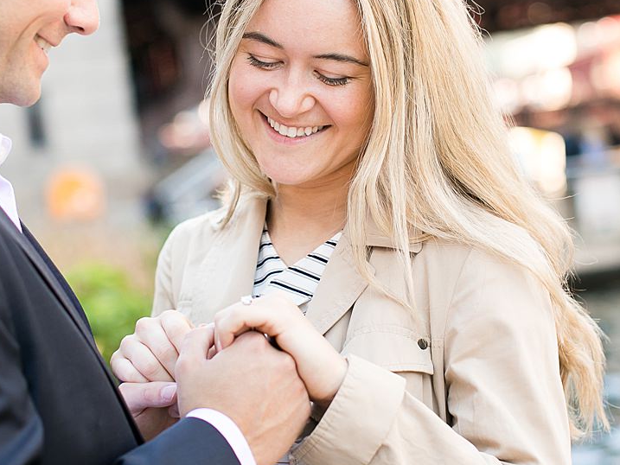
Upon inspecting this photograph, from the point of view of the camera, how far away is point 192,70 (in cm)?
2369

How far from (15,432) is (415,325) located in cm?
93

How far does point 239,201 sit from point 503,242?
705 millimetres

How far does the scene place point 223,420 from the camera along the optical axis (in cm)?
157

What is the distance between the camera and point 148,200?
18.9 meters

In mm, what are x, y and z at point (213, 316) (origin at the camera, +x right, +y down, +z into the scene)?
(-192, 166, 2341)

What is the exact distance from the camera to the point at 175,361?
1925 mm

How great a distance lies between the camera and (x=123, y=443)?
5.17ft

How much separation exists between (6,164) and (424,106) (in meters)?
14.4

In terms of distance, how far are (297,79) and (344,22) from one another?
0.45 feet

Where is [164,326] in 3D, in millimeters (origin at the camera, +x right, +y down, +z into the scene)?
(-248, 160, 2017)

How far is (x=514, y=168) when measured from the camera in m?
2.26

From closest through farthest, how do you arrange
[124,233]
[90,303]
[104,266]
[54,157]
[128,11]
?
[90,303] → [104,266] → [124,233] → [54,157] → [128,11]

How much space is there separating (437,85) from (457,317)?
44 centimetres

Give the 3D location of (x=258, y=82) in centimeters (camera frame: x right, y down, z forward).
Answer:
(-10, -28, 221)

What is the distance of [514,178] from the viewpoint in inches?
88.0

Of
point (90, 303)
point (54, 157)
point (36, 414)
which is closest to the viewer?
point (36, 414)

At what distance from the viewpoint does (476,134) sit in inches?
86.5

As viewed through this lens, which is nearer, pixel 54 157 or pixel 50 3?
pixel 50 3

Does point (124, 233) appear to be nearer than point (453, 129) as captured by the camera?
No

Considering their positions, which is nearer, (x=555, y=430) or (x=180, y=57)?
(x=555, y=430)

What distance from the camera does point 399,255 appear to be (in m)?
2.09

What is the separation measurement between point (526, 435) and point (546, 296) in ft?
0.88
